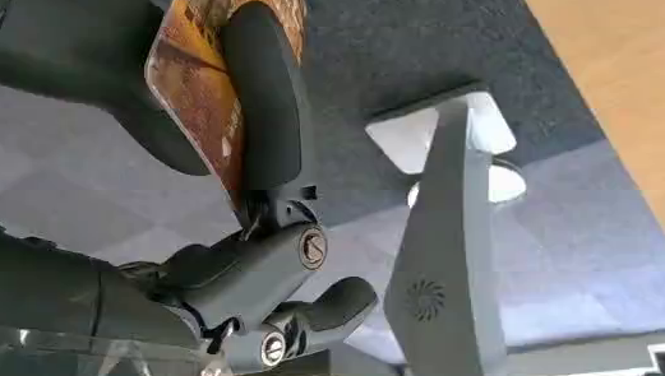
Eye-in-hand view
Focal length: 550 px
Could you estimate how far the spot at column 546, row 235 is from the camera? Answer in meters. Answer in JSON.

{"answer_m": 2.26}

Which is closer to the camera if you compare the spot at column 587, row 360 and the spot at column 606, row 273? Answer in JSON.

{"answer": "spot at column 606, row 273"}

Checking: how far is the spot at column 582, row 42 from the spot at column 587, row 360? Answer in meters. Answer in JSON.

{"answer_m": 3.75}

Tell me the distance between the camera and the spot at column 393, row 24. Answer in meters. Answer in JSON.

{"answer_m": 1.28}

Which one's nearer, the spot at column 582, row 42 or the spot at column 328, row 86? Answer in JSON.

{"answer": "spot at column 582, row 42"}

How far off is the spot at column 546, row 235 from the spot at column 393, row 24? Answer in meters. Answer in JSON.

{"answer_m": 1.32}

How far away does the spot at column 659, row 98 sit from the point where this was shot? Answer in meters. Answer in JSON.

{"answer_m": 0.31}

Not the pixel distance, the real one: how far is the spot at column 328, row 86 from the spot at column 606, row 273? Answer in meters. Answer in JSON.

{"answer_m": 1.79}

